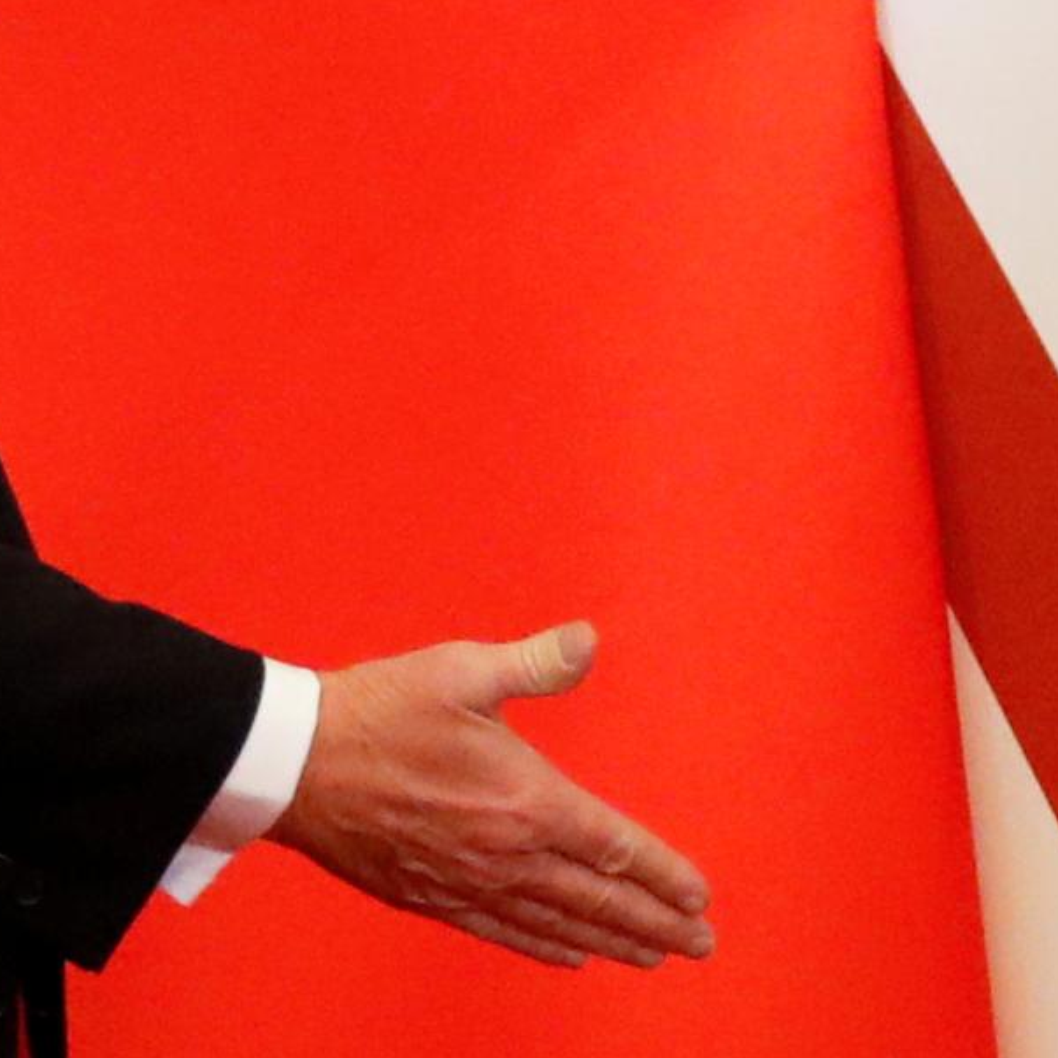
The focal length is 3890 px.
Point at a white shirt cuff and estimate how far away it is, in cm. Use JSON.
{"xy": [251, 781], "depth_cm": 144.1}
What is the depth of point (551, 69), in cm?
181.7
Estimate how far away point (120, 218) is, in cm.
175.2
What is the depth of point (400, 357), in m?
1.80
